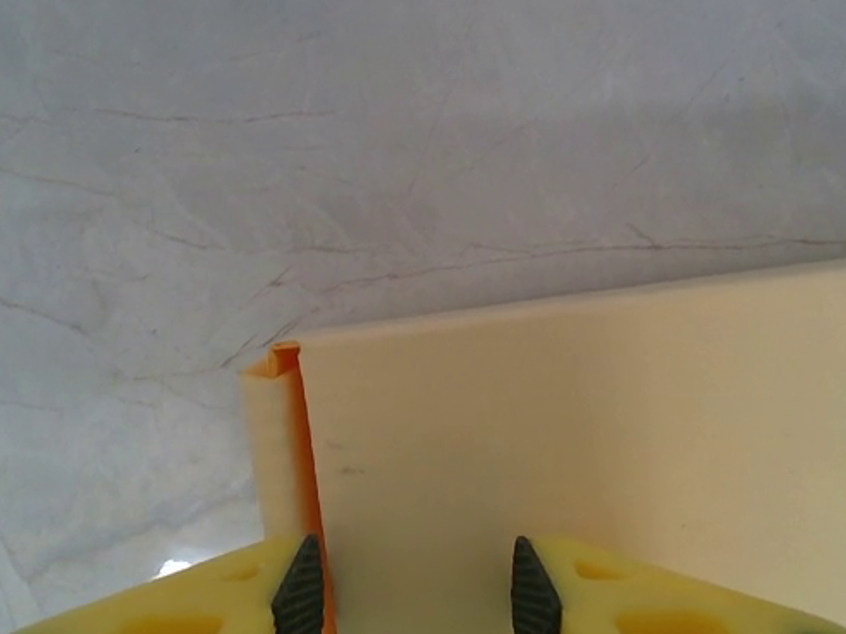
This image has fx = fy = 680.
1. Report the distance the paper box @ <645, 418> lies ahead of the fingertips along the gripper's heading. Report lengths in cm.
1.4 cm
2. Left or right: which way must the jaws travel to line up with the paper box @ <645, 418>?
Right
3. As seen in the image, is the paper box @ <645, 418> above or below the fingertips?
Above
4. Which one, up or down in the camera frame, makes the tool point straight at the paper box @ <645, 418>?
Up
